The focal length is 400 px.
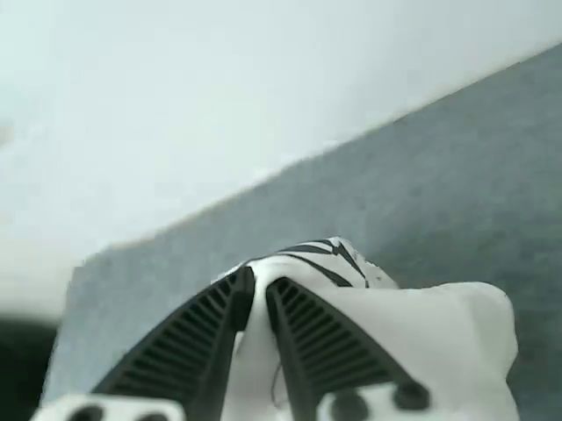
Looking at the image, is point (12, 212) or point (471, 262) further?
point (12, 212)

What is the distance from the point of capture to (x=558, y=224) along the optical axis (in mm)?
323

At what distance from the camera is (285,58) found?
39.2 cm

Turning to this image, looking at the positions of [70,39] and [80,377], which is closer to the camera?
[70,39]

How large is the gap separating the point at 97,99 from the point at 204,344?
0.373 metres

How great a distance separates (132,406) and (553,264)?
338 mm

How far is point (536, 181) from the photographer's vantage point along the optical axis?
349mm

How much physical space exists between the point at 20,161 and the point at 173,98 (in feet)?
0.639

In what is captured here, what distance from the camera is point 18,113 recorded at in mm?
400

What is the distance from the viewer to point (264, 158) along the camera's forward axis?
482mm

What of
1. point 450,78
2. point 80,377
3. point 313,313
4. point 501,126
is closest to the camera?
point 313,313

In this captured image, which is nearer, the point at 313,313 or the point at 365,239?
the point at 313,313

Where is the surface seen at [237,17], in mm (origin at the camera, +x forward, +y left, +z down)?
(357, 38, -175)

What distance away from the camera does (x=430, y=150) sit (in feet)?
1.375

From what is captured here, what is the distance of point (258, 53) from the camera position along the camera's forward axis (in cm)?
38.5

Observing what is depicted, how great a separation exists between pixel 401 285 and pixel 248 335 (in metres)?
0.267

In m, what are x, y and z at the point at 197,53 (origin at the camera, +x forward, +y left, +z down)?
(0.376, 0.078, -0.150)

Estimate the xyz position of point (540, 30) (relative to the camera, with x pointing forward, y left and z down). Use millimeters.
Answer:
(402, -265, -185)

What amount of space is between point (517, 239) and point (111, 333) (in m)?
0.464

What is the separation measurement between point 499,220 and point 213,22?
1.010 ft

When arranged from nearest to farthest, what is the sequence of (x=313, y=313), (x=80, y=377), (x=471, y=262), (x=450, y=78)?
(x=313, y=313)
(x=471, y=262)
(x=450, y=78)
(x=80, y=377)

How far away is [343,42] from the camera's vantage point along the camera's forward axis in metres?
0.388

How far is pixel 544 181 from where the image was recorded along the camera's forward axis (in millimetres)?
346
